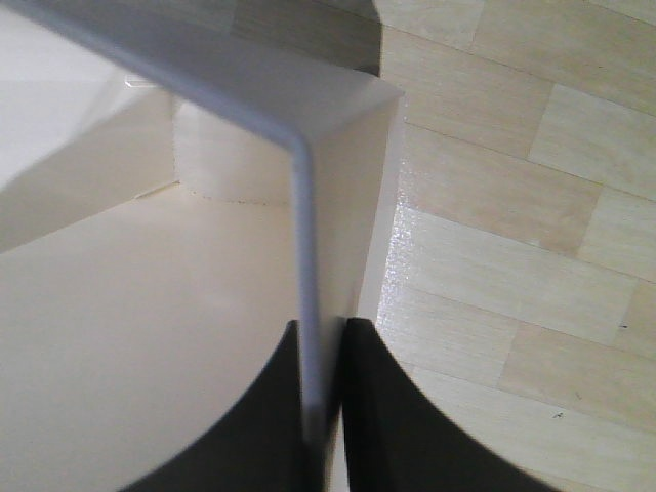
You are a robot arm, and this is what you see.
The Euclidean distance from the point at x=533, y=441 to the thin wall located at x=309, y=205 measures 931 millimeters.
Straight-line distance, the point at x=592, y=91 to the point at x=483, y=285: 342 millimeters.
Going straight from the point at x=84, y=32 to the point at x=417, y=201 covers 738 millimeters.
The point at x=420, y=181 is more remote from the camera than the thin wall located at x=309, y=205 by 719 millimeters.
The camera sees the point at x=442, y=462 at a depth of 64 millimeters.
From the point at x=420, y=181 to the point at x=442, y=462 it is 749 millimeters.
